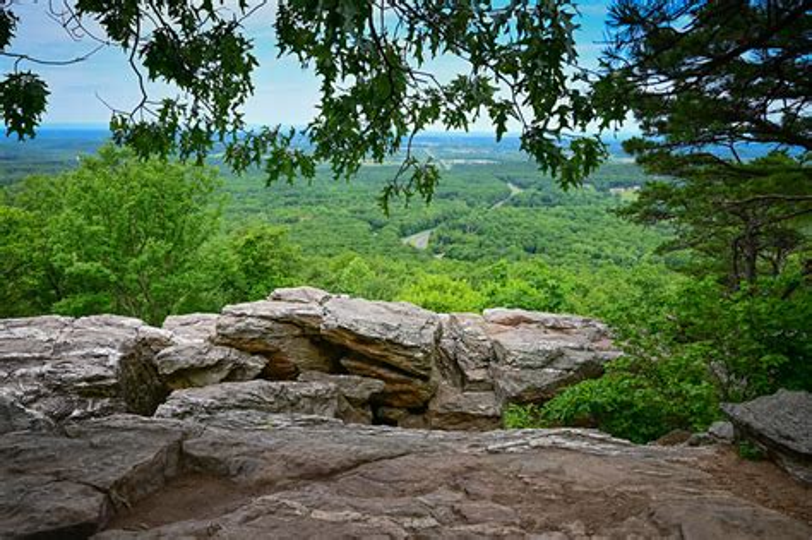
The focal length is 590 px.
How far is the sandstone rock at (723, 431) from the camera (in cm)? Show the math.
Opposite edges: (707, 431), (735, 431)
True size ≈ 26.4 cm
Apparent size = 735 − 707 = 28 px
Depth = focal length × true size ÷ apparent size = 590 × 26.4 ÷ 28 = 556.3 cm
